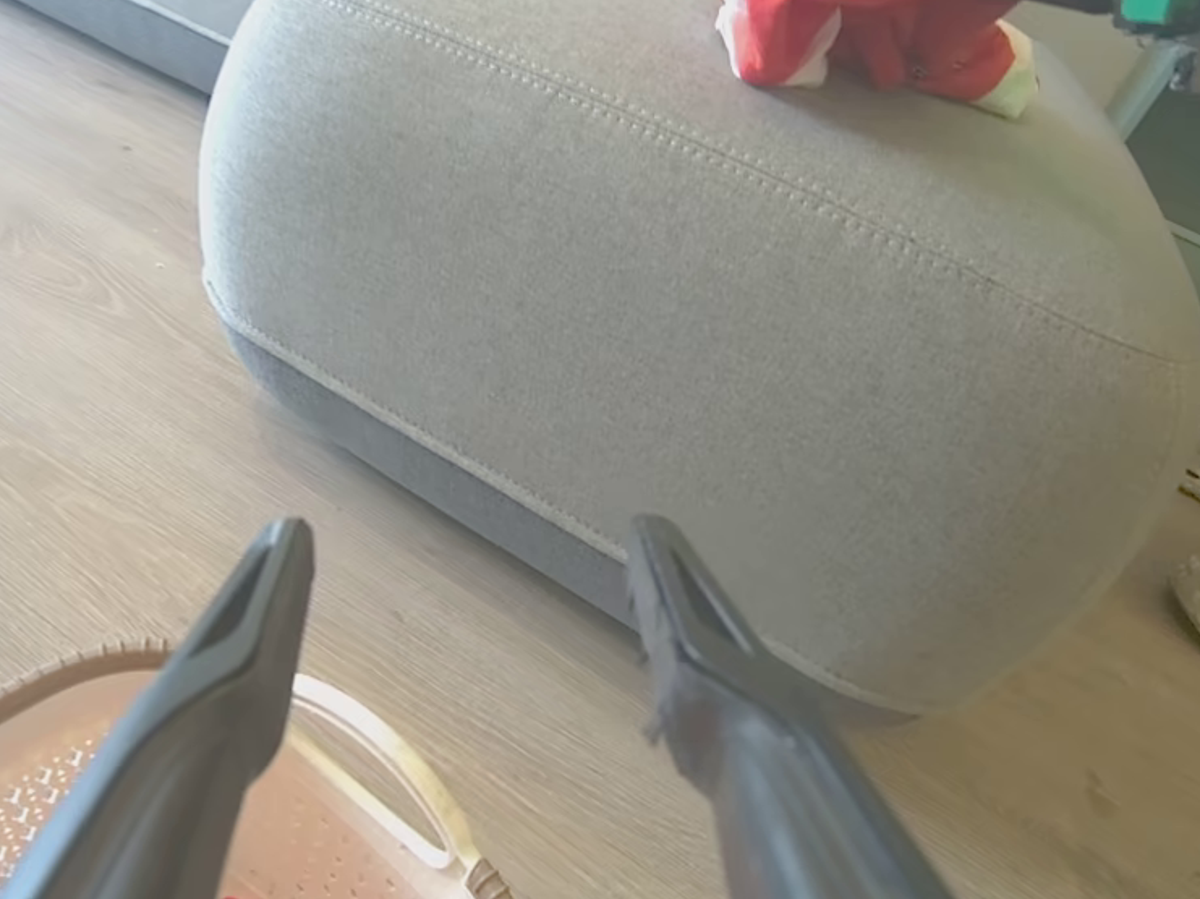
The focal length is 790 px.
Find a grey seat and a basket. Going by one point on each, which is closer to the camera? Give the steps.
Grey seat: at (677, 292), depth ≈ 38.7 cm
Basket: at (434, 791), depth ≈ 28.2 cm
Comparison: 28.2 < 38.7
Answer: basket
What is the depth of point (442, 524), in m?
0.62
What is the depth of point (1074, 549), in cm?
37.1
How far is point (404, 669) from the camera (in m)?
0.51
